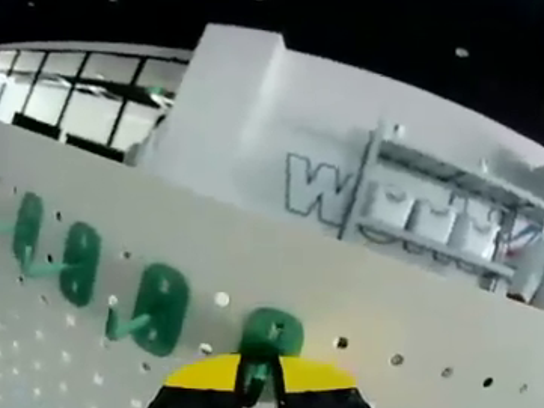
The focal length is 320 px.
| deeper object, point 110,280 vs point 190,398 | point 110,280 |
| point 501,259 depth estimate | 1.90 meters |
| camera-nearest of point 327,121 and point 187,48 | point 327,121 |
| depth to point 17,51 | 3.46 meters |
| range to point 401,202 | 1.89 meters |
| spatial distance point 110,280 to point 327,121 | 2.65 meters |
